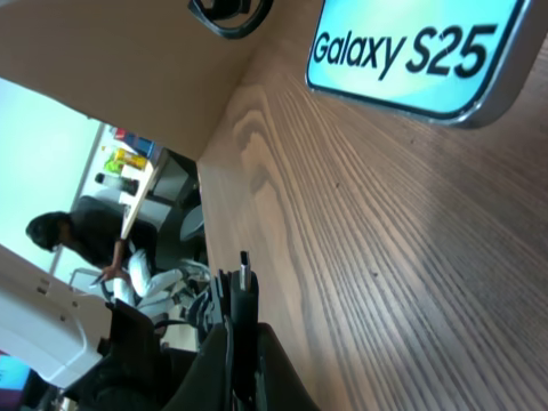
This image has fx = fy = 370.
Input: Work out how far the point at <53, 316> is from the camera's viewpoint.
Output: 10.6 inches
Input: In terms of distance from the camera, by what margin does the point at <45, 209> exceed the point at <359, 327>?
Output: 103.9 inches
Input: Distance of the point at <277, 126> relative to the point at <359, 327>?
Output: 12.4 inches
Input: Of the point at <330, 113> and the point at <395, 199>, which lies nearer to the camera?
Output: The point at <395, 199>
